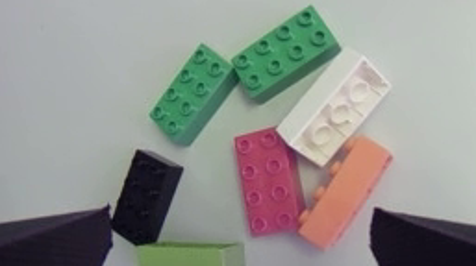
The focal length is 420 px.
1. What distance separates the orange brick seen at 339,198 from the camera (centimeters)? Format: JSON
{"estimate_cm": 21.4}
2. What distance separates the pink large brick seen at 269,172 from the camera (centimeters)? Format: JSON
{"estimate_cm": 24.1}
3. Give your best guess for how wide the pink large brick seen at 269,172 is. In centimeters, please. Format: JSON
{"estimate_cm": 3.5}
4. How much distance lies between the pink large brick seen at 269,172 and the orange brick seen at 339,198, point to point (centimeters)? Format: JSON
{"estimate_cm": 4.6}
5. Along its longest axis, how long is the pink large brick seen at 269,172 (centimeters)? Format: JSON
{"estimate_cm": 5.9}
